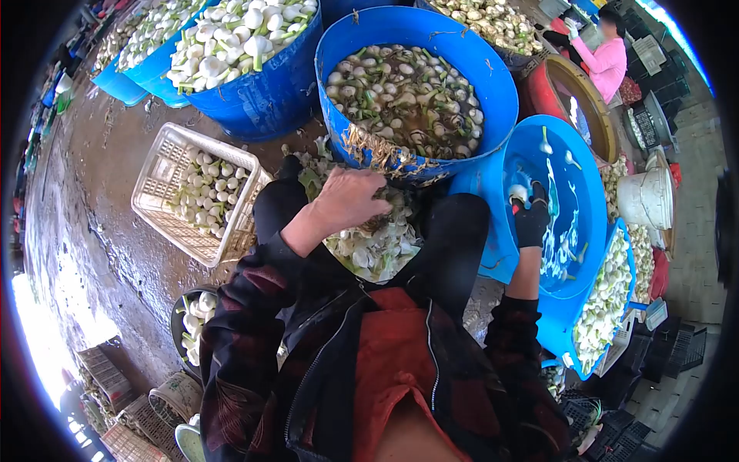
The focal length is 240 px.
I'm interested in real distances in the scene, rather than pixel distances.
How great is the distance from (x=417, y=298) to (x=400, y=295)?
34 millimetres

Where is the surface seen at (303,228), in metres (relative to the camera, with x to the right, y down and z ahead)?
(-0.082, 0.000, 0.281)

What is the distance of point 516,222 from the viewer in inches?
15.25

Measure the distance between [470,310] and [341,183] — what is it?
36.36 inches

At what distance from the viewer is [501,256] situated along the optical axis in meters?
0.584

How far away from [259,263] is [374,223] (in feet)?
1.444

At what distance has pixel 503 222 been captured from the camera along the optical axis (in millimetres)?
518

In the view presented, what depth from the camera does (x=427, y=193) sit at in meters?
0.957

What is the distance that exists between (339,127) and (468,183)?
435 millimetres

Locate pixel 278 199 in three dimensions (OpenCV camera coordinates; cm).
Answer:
(-18.7, -5.9, 44.8)

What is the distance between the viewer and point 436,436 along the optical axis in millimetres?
143

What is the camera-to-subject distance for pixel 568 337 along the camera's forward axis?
591 mm

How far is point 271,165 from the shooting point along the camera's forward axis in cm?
90.5

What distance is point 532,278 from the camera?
13.81 inches

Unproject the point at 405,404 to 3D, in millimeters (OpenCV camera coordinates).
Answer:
(35, 182, 194)

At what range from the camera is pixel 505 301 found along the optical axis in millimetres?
385
